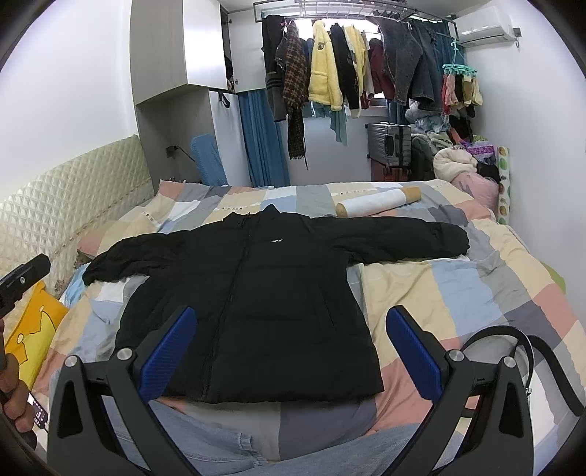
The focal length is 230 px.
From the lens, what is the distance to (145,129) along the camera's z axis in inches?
49.73

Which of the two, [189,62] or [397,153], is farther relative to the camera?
[397,153]

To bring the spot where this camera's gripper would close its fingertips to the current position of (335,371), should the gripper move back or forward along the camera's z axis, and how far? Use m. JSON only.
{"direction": "forward", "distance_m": 0.176}

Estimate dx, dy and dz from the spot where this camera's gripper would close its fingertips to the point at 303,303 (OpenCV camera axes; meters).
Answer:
(0.027, 0.093, 0.327)

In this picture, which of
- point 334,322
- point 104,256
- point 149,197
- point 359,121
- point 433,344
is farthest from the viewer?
point 359,121

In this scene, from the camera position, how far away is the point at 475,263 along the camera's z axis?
0.512 metres

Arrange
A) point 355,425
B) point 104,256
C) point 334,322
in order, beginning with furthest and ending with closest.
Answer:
point 104,256
point 334,322
point 355,425

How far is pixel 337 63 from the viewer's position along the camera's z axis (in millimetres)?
1104

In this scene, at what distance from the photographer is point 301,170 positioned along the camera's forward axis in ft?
8.414

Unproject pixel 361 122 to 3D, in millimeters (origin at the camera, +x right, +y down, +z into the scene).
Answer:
(811, -1341, 2202)

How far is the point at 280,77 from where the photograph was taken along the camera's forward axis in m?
1.415

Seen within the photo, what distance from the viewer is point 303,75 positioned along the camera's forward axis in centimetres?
118.5

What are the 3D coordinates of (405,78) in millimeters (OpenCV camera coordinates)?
(846, -1189, 1163)

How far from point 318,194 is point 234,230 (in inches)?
18.66

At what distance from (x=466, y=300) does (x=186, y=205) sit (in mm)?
1285

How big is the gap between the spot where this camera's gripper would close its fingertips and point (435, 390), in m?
0.092

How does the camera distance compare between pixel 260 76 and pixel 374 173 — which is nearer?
pixel 260 76

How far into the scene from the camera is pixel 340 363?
317 millimetres

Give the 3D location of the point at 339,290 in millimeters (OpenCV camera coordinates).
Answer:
(105, 104, 460)

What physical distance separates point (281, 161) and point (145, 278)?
2102mm

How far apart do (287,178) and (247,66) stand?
1386 millimetres

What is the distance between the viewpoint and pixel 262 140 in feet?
7.401

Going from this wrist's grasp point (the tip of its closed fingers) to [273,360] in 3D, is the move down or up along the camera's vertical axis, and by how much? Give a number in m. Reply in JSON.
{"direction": "down", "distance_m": 0.158}

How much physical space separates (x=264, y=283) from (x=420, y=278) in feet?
1.304

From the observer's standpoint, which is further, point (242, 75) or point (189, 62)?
point (242, 75)

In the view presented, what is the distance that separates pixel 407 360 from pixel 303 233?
618 millimetres

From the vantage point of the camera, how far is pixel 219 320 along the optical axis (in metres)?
0.418
